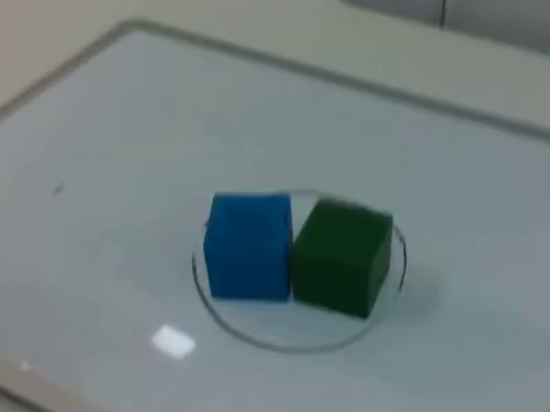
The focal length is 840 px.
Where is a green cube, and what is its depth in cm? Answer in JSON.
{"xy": [340, 255], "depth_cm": 48.3}
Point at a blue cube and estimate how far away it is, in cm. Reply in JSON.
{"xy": [249, 235], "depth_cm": 49.9}
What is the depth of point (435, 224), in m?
0.577
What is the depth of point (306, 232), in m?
0.498
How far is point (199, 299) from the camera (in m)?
0.533
